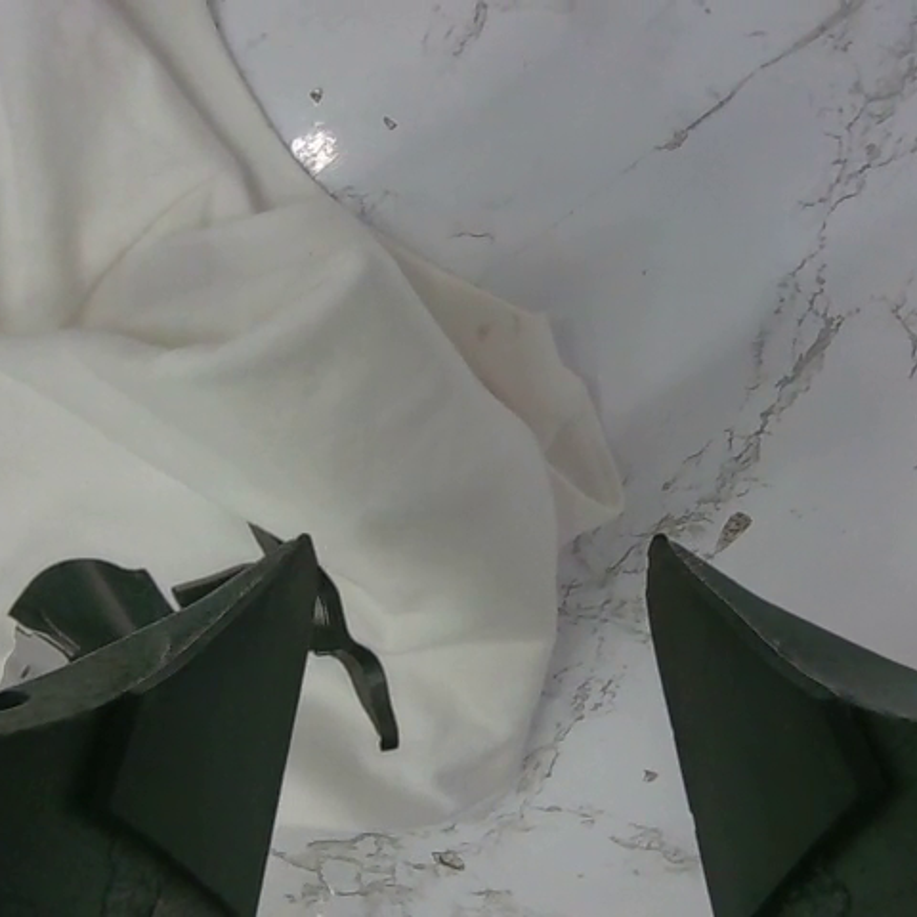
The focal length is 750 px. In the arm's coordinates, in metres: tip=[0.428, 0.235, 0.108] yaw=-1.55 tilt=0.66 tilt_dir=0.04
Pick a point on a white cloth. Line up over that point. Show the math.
White cloth: pixel (96, 377)
Going straight down, the gripper lands at: (486, 466)
Error right in the image ≈ -0.088 m
Error up in the image ≈ 0.036 m
Image right, in the arm's axes = (cos(yaw), sin(yaw)) = (cos(-1.55), sin(-1.55)) = (0.021, -1.000)
Image up, in the arm's axes = (-sin(yaw), cos(yaw)) = (1.000, 0.021)
Move = error right × image right + error up × image up = -0.088 × (0.021, -1.000) + 0.036 × (1.000, 0.021) = (0.034, 0.089) m
New position = tip + move = (0.428, 0.235) + (0.034, 0.089) = (0.462, 0.324) m
Length of the move = √(0.034² + 0.089²) = 0.095 m
Already lined up (within 0.02 m)? 0.095 ≥ 0.02, so no
